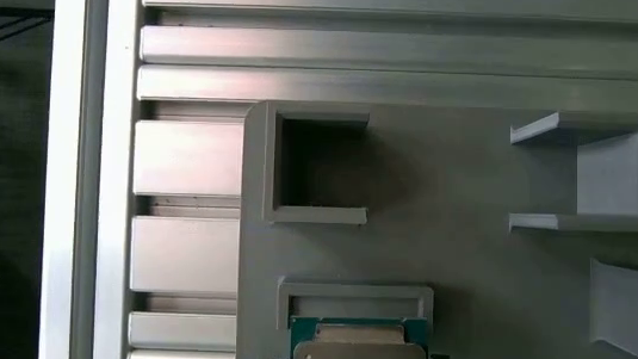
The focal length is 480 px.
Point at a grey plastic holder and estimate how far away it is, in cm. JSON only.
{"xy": [613, 180], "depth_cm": 16.7}
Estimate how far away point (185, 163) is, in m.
0.197
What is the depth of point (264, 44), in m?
0.199
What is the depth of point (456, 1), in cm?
19.9
